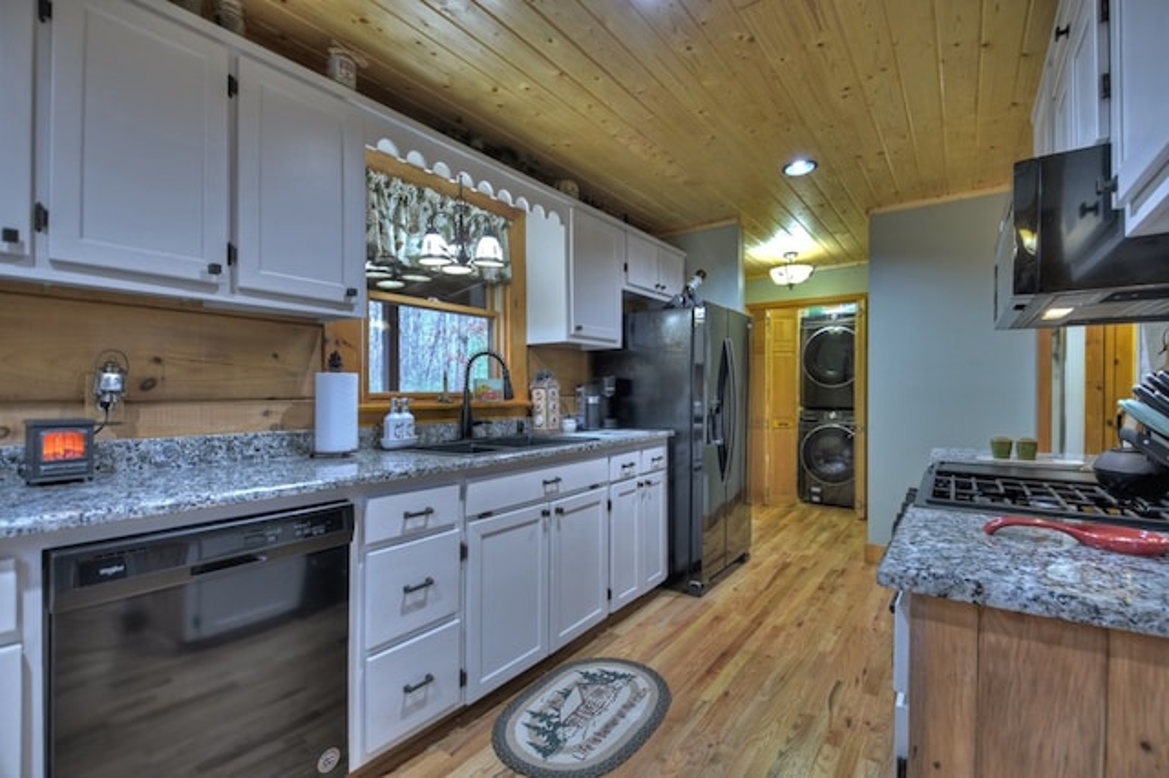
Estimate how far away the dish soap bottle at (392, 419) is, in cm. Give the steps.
Endpoints: (394, 397), (389, 448)
Physical size ≈ 20.7 cm
Apparent size = √((394 - 389)² + (448 - 397)²) = 51 px
Focal length ≈ 550 px
Distance = focal length · physical size / apparent size = 550 · 20.7 / 51 = 223.2 cm
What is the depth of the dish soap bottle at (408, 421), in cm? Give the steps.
Endpoints: (406, 397), (410, 439)
Physical size ≈ 17.3 cm
Apparent size = √((410 - 406)² + (439 - 397)²) = 42 px
Distance = focal length · physical size / apparent size = 550 · 17.3 / 42 = 226.5 cm
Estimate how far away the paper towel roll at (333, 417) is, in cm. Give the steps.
Endpoints: (337, 371), (337, 454)
Physical size ≈ 29.1 cm
Apparent size = 454 - 371 = 83 px
Distance = focal length · physical size / apparent size = 550 · 29.1 / 83 = 192.8 cm
